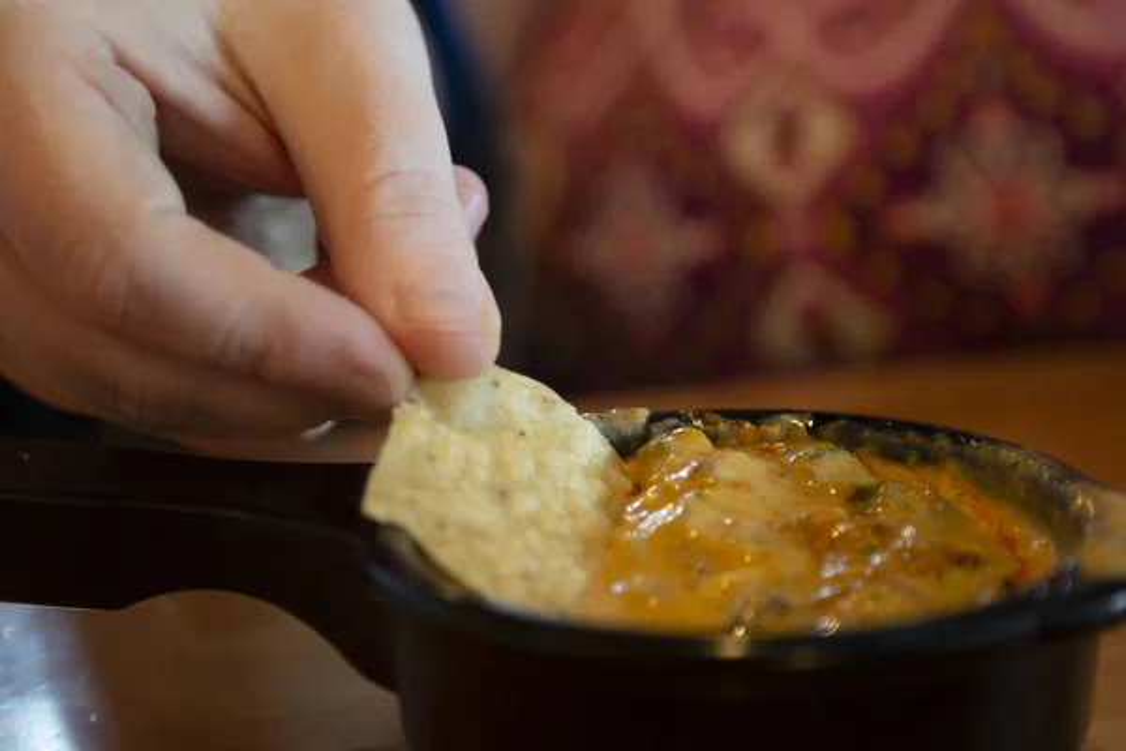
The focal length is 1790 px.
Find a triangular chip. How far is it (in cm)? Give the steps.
Location: (500, 487)
Edges: (396, 410), (590, 554)
Size in pixels = √((590 - 396)² + (554 - 410)²) = 242 px
Real size ≈ 3.9 cm
Depth = focal length · real size / size in pixels = 1790 · 3.9 / 242 = 28.8 cm
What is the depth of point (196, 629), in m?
0.350
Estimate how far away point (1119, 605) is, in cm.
24.6
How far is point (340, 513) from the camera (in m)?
0.289
